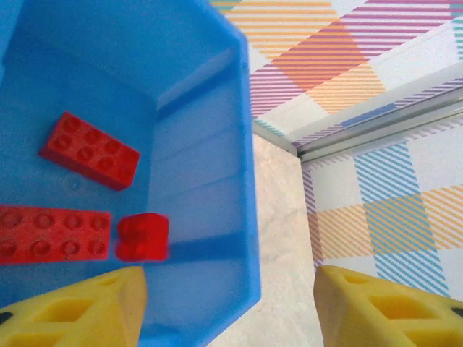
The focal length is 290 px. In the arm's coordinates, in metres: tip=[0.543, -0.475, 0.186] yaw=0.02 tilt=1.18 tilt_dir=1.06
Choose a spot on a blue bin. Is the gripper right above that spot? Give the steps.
Blue bin: at (217, 181)
Where the gripper would land: (46, 299)
Error right in the picture ≈ 0.060 m
Error up in the picture ≈ 0.077 m
Picture right, in the arm's axes = (cos(yaw), sin(yaw)) = (cos(0.02), sin(0.02)) = (1.000, 0.020)
Picture up, in the arm's axes = (-sin(yaw), cos(yaw)) = (-0.020, 1.000)
Move = error right × picture right + error up × picture up = 0.060 × (1.000, 0.020) + 0.077 × (-0.020, 1.000) = (0.058, 0.078) m
New position = tip + move = (0.543, -0.475) + (0.058, 0.078) = (0.601, -0.397) m
Length of the move = √(0.058² + 0.078²) = 0.097 m
Lined up (within 0.02 m)? 0.097 ≥ 0.02, so no
